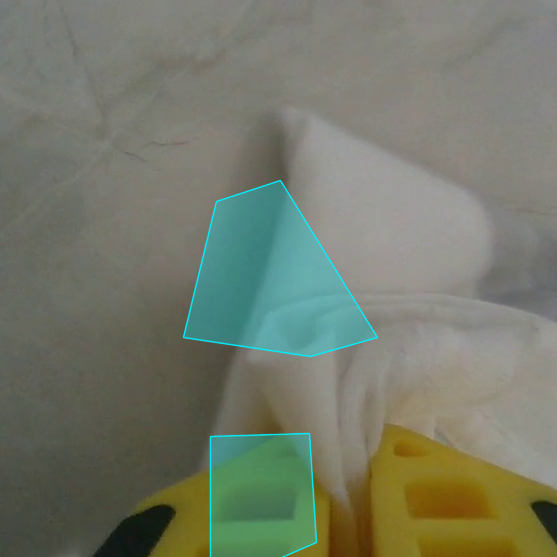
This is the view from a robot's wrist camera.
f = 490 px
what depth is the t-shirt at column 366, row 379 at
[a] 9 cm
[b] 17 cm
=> [a] 9 cm
